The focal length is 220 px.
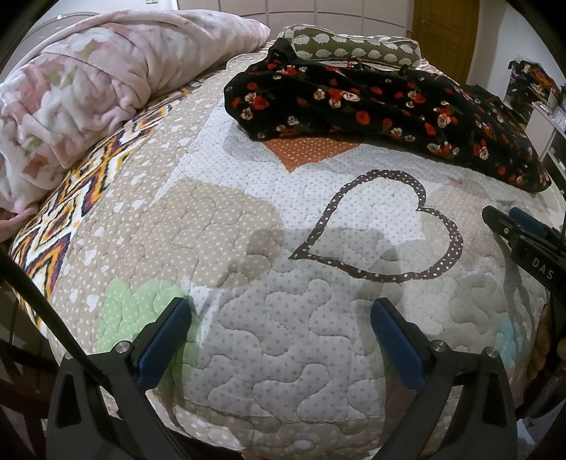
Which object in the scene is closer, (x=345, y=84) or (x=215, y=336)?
(x=215, y=336)

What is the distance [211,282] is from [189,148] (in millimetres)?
166

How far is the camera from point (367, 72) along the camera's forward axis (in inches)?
7.39

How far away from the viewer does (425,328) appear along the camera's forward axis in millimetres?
99

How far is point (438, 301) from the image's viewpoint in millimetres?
106

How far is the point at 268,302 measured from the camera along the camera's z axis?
11.4 centimetres

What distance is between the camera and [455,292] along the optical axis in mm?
108

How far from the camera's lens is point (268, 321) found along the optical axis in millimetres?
108

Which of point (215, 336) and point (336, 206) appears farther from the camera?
point (336, 206)

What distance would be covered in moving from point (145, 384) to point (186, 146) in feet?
0.768

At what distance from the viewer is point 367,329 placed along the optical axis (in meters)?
0.102

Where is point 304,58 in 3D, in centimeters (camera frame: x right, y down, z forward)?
(6.3, -47.6, 43.3)

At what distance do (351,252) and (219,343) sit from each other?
0.094 metres

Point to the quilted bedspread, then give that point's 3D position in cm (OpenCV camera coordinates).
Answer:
(248, 248), at (-2.1, 0.7, 13.6)

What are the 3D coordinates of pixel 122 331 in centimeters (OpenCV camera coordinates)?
(-10.0, 6.0, 10.1)

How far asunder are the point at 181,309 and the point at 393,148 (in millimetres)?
236

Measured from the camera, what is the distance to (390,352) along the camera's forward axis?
0.078 meters

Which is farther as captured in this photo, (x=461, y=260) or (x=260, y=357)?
(x=461, y=260)

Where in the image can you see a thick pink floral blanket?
(88, 85)
